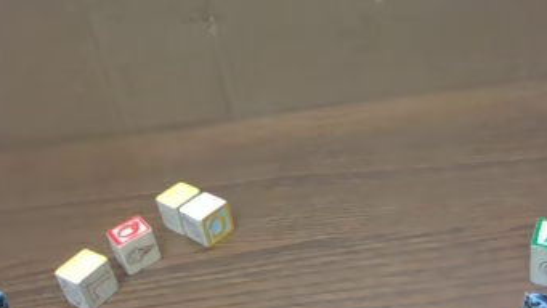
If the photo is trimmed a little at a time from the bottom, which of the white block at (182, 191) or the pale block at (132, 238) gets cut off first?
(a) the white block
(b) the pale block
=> (b) the pale block
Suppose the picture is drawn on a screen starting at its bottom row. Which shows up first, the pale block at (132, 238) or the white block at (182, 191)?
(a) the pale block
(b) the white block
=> (a) the pale block
